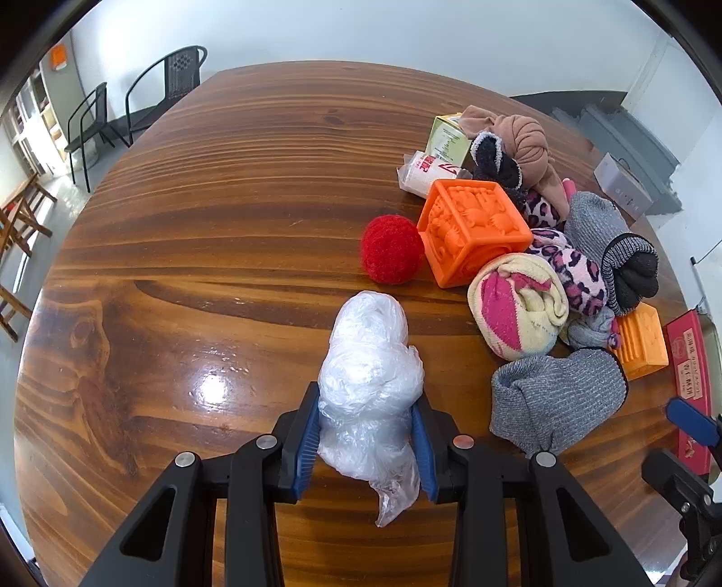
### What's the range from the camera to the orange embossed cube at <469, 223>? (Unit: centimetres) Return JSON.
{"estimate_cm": 13.3}

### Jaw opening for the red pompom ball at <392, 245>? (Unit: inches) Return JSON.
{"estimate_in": 1.4}

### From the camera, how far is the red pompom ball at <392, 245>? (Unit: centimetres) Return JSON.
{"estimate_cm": 14.2}

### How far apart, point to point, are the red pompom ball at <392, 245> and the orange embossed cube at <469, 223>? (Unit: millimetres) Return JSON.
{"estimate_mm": 43}

